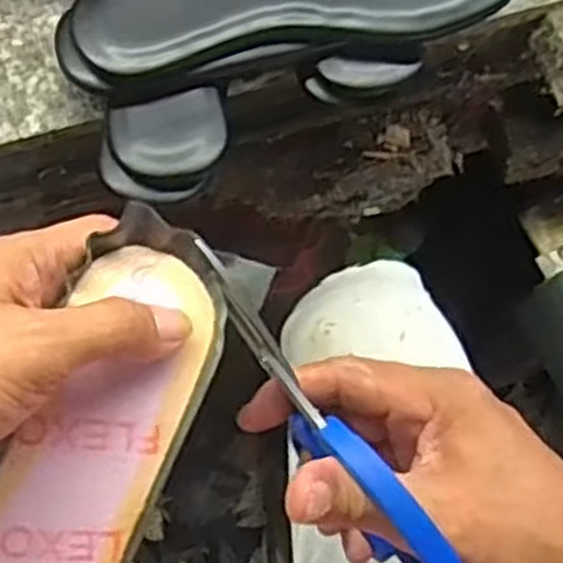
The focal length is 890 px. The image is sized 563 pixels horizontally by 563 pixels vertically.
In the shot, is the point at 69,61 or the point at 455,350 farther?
the point at 455,350

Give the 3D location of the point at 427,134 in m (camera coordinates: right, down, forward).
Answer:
(0.100, -0.103, 0.629)

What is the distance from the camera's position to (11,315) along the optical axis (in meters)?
0.290

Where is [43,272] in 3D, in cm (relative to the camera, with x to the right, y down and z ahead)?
(-8.9, -0.3, 32.3)

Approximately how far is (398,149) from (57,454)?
368 millimetres

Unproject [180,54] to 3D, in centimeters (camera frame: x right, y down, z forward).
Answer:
(-5.6, -12.6, 48.2)

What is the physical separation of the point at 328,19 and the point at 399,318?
0.206 meters

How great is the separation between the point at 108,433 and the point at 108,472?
15mm

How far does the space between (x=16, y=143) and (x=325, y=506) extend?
300 mm

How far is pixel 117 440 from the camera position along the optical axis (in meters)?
0.339

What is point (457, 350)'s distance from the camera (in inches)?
23.91

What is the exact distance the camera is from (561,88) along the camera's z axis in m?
0.588

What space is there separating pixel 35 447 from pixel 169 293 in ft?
0.256

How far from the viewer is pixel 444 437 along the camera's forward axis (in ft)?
1.202

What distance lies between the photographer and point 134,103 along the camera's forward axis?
49.0 cm

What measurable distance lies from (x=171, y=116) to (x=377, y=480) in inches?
9.73

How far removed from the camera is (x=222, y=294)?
361mm

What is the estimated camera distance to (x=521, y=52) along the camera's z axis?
605 mm

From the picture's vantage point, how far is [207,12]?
0.506 meters
